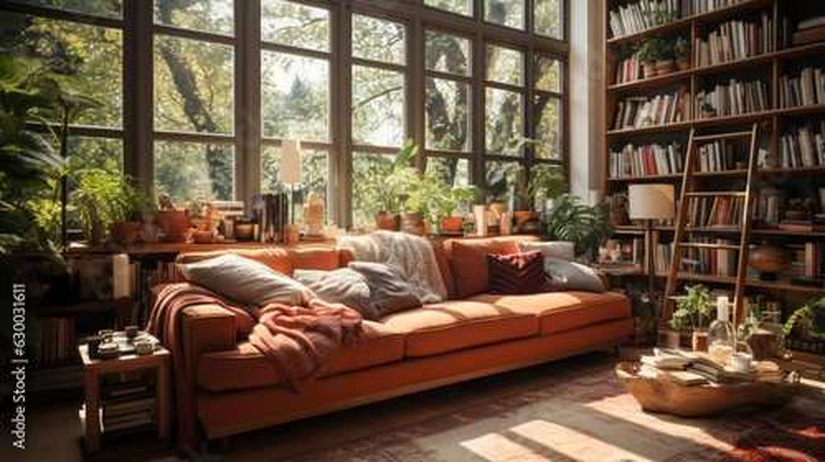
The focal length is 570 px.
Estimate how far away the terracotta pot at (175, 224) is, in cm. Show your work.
Endpoints: (155, 222), (190, 222)
Real size ≈ 21.6 cm
Apparent size = 190 − 155 = 35 px
Depth = focal length × real size ÷ apparent size = 570 × 21.6 ÷ 35 = 351.8 cm
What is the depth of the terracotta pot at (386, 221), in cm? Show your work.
Endpoints: (375, 221), (401, 221)
Real size ≈ 19.9 cm
Apparent size = 401 − 375 = 26 px
Depth = focal length × real size ÷ apparent size = 570 × 19.9 ÷ 26 = 436.3 cm
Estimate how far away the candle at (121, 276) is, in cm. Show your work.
Endpoints: (121, 253), (121, 297)
Real size ≈ 24.6 cm
Apparent size = 297 − 253 = 44 px
Depth = focal length × real size ÷ apparent size = 570 × 24.6 ÷ 44 = 318.7 cm
